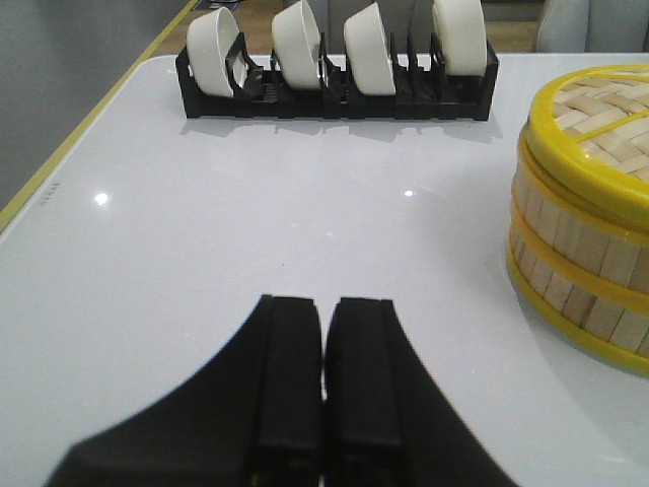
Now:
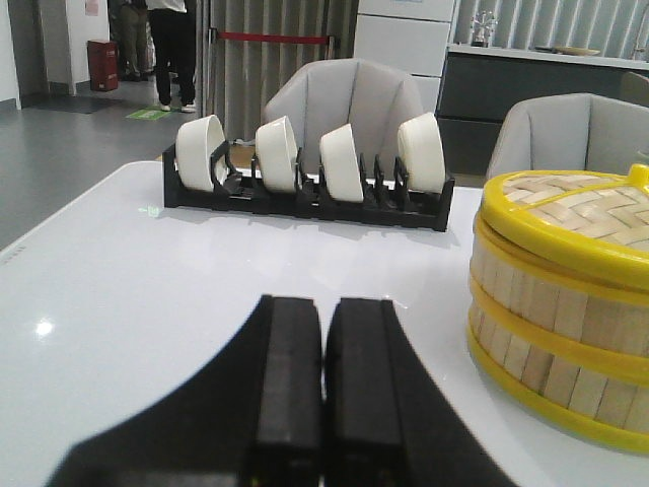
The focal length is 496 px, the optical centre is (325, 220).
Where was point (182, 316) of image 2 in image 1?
[218, 253]
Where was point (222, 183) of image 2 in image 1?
[242, 85]
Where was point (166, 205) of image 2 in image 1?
[189, 116]
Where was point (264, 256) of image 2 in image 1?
[293, 172]
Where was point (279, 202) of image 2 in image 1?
[304, 103]
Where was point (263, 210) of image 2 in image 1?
[288, 113]
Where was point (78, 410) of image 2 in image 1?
[135, 367]
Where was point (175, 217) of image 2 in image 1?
[200, 130]
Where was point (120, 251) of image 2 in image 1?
[149, 179]
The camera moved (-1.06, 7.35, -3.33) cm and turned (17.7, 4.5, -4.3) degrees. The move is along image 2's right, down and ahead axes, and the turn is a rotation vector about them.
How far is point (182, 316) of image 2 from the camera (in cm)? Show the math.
In image 1: (218, 253)
Lens distortion: small
Without the rotation = (218, 253) rotated by (-17.7, -4.5, 4.3) degrees = (158, 407)
Parallax in y = 407 − 316 = 91 px
Pixels from centre = 407 − 220 = 187 px
Depth = (focal length × move down − pixels from centre × move ahead) ÷ parallax = (496 × 7.35 − 187 × (-3.33)) ÷ 91 = (3645.6 − (-622.71)) ÷ 91 = 4268.31 ÷ 91 = 46.9 cm
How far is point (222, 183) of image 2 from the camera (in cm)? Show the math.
In image 1: (242, 85)
Lens distortion: small
Without the rotation = (242, 85) rotated by (-17.7, -4.5, 4.3) degrees = (209, 233)
Parallax in y = 233 − 183 = 50 px
Pixels from centre = 233 − 220 = 13 px
Depth = (focal length × move down − pixels from centre × move ahead) ÷ parallax = (496 × 7.35 − 13 × (-3.33)) ÷ 50 = (3645.6 − (-43.29)) ÷ 50 = 3688.89 ÷ 50 = 73.8 cm
